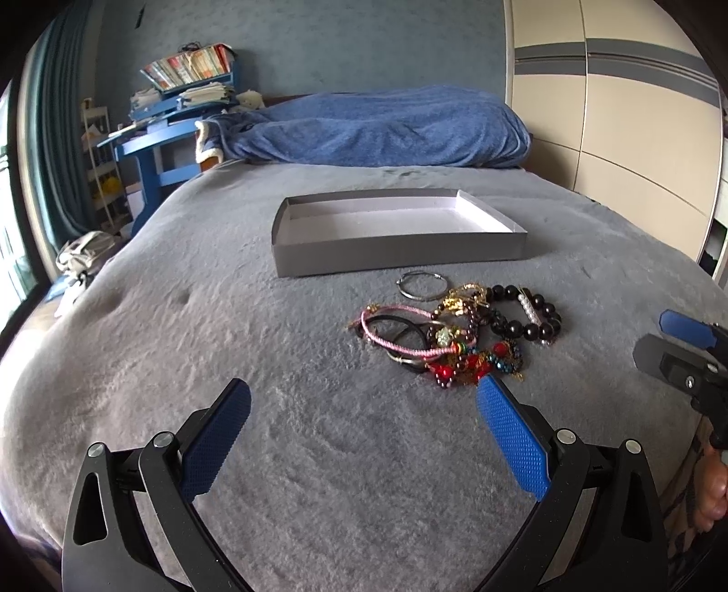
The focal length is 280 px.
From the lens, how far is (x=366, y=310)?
22.0 cm

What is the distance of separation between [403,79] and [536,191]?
138.6cm

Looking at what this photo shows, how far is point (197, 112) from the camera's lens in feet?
3.25

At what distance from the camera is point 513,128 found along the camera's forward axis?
0.90 meters

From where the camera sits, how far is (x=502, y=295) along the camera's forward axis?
238 mm

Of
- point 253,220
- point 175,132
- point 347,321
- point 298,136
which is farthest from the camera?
point 175,132

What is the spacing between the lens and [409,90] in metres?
1.12

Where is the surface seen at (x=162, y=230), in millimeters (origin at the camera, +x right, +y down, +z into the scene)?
(-358, -125, 391)

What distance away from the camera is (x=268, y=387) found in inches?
6.53

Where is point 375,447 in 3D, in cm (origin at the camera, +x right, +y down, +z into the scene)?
(0.6, 7.7, 13.3)

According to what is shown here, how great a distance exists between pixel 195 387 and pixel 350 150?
3.311ft

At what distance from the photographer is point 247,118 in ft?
3.40

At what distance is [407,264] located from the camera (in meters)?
0.29

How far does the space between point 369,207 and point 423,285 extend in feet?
0.72

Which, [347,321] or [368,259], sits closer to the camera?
[347,321]

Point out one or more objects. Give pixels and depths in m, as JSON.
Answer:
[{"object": "grey blanket", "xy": [227, 328], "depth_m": 0.212}, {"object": "empty grey tray", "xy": [396, 253], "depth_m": 0.276}]

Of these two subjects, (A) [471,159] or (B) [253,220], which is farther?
(A) [471,159]

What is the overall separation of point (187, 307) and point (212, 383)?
4.48 inches
